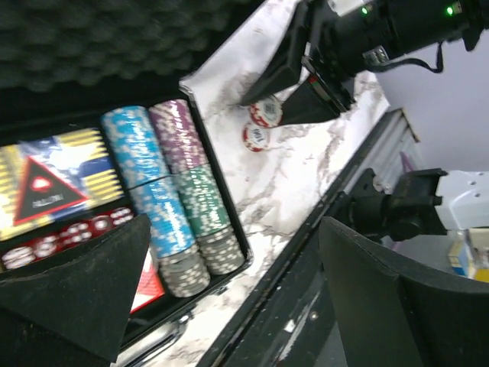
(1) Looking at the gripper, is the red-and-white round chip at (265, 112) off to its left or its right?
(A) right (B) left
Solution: (A)
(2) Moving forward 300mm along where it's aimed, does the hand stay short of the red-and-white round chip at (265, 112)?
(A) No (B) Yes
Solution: (A)
